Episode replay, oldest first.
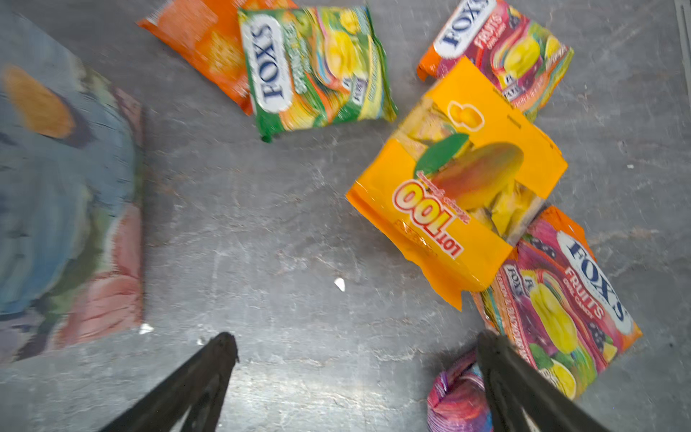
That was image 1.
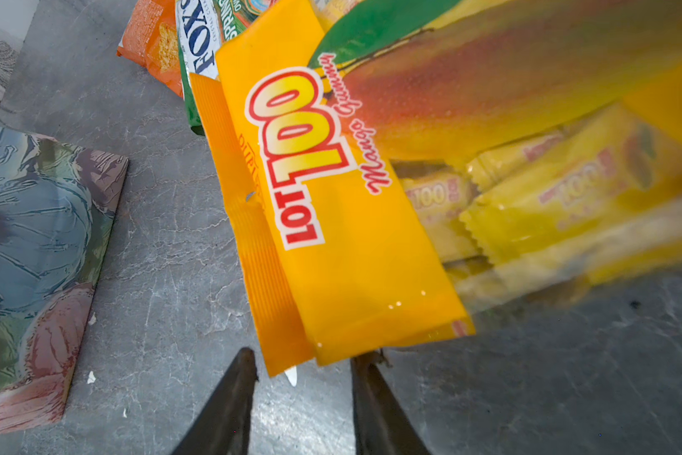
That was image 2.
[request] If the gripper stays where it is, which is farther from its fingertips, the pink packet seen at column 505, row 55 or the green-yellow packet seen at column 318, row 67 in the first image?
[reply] The pink packet
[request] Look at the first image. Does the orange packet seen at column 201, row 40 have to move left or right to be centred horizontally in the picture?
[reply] Right
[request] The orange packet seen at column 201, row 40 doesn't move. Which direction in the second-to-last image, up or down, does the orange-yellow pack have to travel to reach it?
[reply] Up
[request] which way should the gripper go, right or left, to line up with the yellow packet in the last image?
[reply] Right
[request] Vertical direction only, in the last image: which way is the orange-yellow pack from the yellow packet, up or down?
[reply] Up
